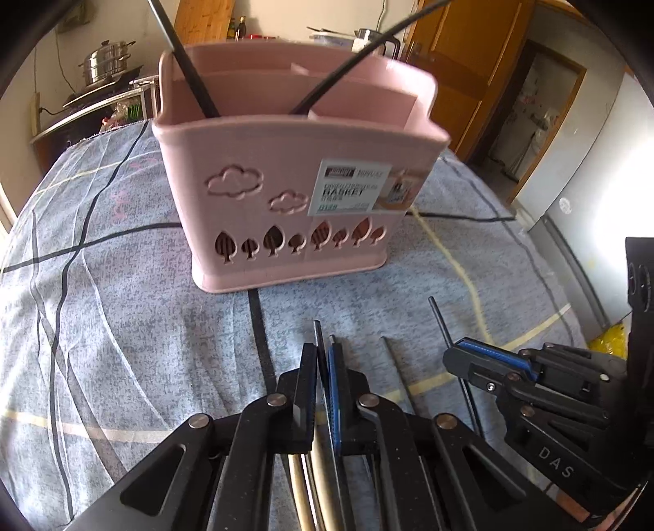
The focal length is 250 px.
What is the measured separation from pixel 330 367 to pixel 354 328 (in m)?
0.057

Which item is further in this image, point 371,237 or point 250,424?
point 371,237

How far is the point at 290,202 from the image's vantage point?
0.387 feet

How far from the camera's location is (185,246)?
0.168 m

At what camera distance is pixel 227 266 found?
0.471 ft

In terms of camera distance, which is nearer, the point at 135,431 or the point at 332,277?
the point at 135,431

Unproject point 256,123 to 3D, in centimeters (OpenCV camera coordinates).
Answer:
(-2.5, -6.0, 7.6)

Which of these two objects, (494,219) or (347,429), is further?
(494,219)

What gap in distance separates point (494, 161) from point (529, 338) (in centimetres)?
353.1

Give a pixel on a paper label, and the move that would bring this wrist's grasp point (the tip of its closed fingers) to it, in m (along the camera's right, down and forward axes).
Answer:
(356, 186), offset (0.017, -0.086, -0.010)

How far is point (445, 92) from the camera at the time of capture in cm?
99.3

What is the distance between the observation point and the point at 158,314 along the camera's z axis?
0.132m

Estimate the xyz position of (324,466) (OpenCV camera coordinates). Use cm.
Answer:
(0.0, 9.4, 10.7)

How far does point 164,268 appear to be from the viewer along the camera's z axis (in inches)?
6.01

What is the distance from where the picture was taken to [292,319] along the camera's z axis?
0.152 metres

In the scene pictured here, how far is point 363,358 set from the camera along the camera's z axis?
0.483ft

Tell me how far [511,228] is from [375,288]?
0.269 metres

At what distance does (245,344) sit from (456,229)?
0.235 m

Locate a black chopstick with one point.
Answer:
(318,339)
